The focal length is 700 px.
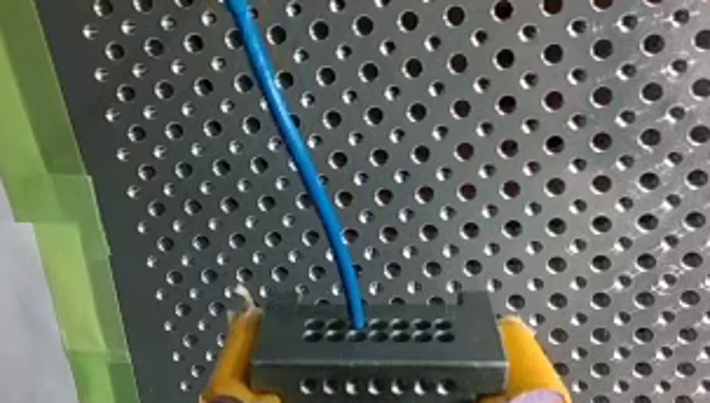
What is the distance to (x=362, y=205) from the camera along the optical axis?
0.346m

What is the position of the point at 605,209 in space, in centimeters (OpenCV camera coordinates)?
(11.6, 0.4, 32.4)

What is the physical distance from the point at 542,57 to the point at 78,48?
0.215m

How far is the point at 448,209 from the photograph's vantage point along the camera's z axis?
34.2 cm

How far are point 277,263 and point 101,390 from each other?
0.147m

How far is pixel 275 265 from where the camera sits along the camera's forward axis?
1.204 ft

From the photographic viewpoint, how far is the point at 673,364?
0.346 metres

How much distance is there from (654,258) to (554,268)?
1.80 inches

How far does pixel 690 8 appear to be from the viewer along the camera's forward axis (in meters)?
0.288

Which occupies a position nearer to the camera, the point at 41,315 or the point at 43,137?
the point at 43,137

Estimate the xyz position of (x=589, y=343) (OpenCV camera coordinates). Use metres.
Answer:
(0.118, 0.071, 0.351)

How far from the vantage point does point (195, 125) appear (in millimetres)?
346

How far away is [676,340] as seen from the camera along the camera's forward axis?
341mm

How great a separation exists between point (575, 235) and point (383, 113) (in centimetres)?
10.7

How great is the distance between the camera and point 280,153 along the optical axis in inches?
13.51

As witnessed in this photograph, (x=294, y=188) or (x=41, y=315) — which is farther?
(x=41, y=315)

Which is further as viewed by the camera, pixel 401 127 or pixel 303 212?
pixel 303 212

